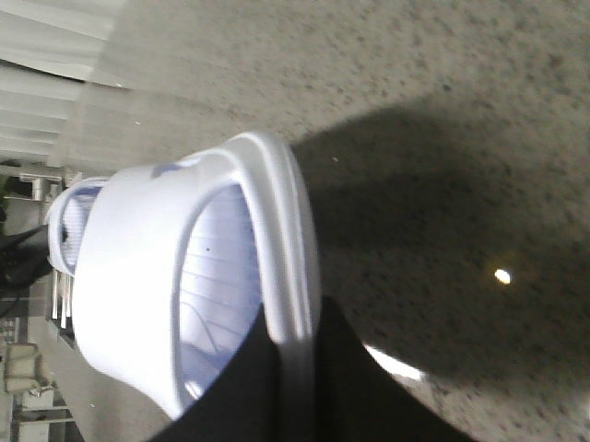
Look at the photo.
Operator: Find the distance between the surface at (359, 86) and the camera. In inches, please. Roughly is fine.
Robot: 8 inches
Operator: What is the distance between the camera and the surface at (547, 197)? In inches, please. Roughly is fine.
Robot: 5 inches
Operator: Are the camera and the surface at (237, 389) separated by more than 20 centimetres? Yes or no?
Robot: no
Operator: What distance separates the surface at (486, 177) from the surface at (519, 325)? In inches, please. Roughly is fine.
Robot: 2 inches
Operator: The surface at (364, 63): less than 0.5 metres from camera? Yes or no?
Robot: yes
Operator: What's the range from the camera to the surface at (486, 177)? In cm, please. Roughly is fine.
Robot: 15 centimetres
